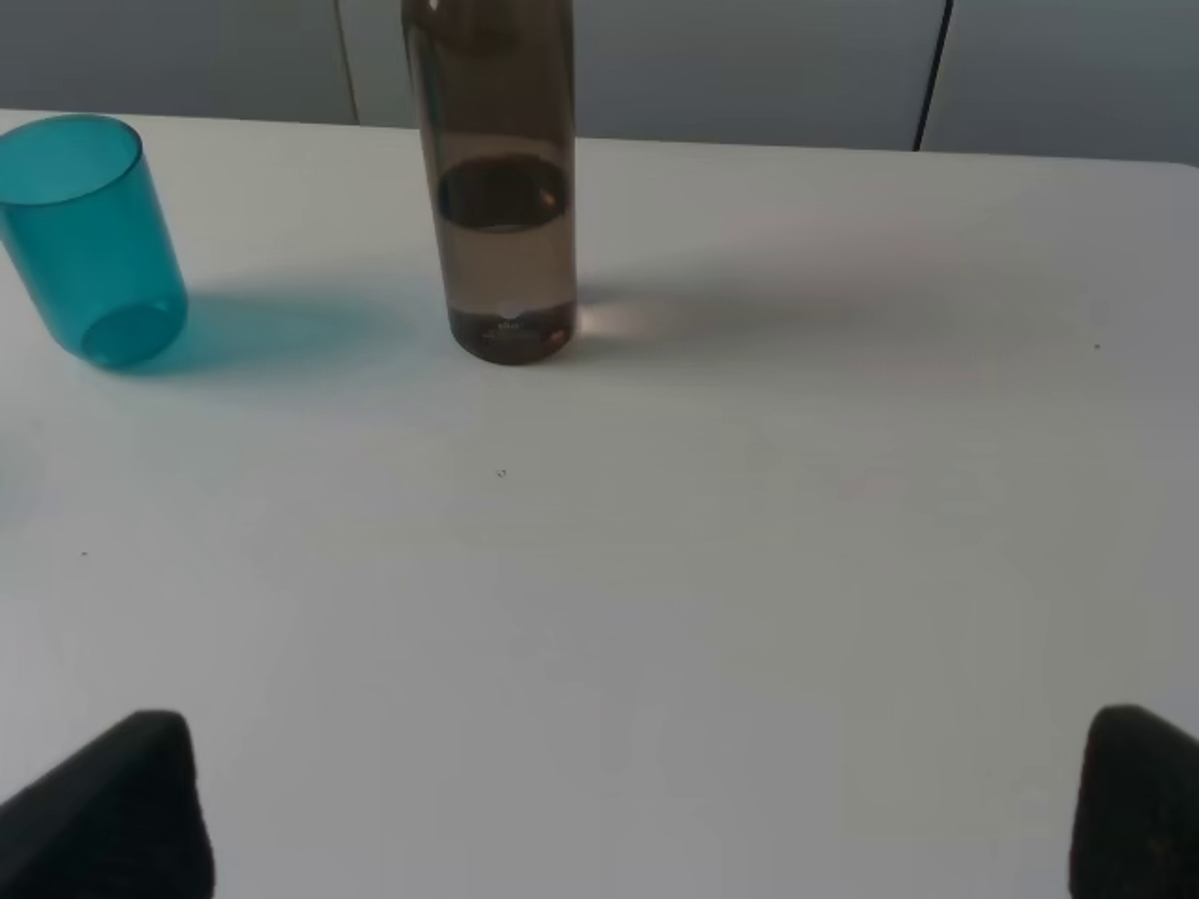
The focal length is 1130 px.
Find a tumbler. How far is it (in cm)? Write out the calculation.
Position in the image: (92, 233)
Endpoints: (49, 119), (124, 368)
Apparent span = √((124 − 49)² + (368 − 119)²) = 260 px
Actual span ≈ 11.2 cm
Depth = focal length × actual span / apparent span = 1130 × 11.2 / 260 = 48.7 cm
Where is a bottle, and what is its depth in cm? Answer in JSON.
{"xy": [491, 178], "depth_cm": 45.8}
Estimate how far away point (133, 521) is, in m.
0.469
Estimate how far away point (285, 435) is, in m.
0.503
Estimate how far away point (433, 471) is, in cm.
48.8
